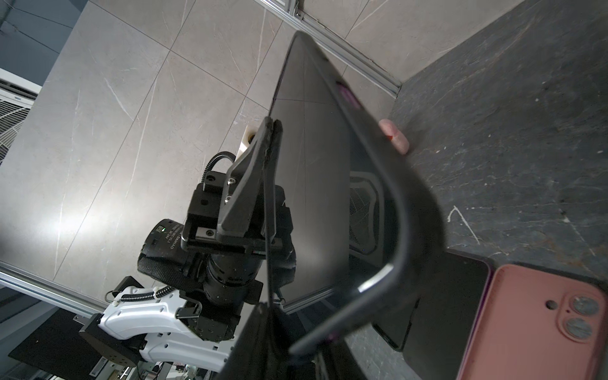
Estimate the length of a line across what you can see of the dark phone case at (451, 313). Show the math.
Real size: about 14.8 cm
Edge pixels: (405, 359), (490, 275)
Apparent size = sqrt((490 - 405)^2 + (359 - 275)^2) = 120 px
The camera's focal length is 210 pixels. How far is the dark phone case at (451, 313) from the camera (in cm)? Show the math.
Depth = focal length * real size / apparent size = 210 * 14.8 / 120 = 25.9 cm
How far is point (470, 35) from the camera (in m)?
0.466
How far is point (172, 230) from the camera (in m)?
0.230
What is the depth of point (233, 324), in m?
0.234
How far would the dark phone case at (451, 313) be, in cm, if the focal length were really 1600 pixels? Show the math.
Depth = focal length * real size / apparent size = 1600 * 14.8 / 120 = 197.3 cm
